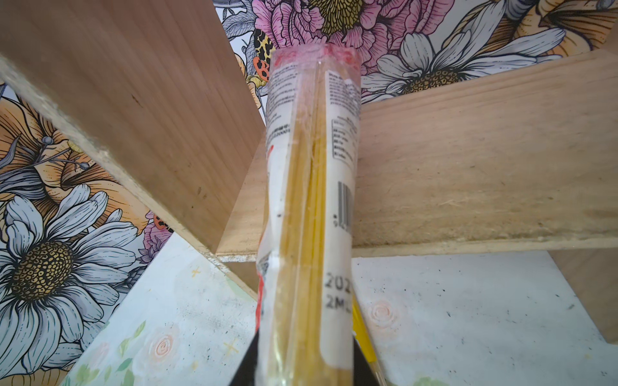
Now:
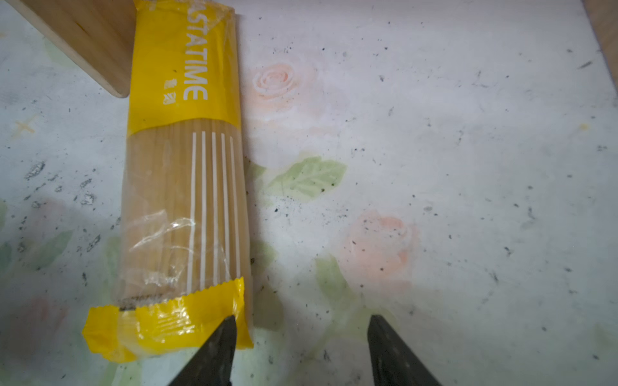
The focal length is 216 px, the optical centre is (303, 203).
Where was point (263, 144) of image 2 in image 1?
[390, 366]
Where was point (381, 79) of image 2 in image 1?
[449, 315]
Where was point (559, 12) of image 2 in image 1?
[539, 265]
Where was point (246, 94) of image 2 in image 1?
[367, 324]
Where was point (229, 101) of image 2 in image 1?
[368, 343]
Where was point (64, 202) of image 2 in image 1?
out of view
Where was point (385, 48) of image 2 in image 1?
[443, 290]
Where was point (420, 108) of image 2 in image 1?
[480, 338]
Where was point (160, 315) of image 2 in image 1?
out of view
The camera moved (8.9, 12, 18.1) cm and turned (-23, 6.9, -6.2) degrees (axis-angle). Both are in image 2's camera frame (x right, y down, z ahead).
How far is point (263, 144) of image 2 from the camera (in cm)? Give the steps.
In image 1: (390, 366)
Lens distortion: small, but non-square pixels can throw off triangulation
Depth ~ 16.3 cm
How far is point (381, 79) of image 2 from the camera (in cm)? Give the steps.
In image 1: (449, 315)
Lens distortion: small, but non-square pixels can throw off triangulation
Depth ~ 16.8 cm
